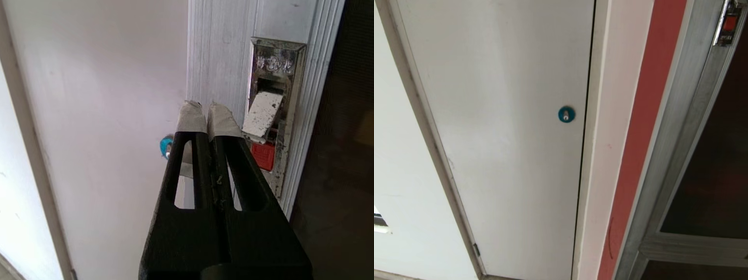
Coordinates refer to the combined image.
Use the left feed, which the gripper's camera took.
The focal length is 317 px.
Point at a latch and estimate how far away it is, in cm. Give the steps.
Location: (271, 116)
Edges: (250, 137), (271, 92)
Span in pixels = sqrt((271 - 250)**2 + (137 - 92)**2) = 50 px
True span ~ 2.8 cm
Depth = focal length * true span / span in pixels = 317 * 2.8 / 50 = 17.8 cm
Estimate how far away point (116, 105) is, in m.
0.64
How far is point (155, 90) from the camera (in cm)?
55.0
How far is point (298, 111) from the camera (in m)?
0.18
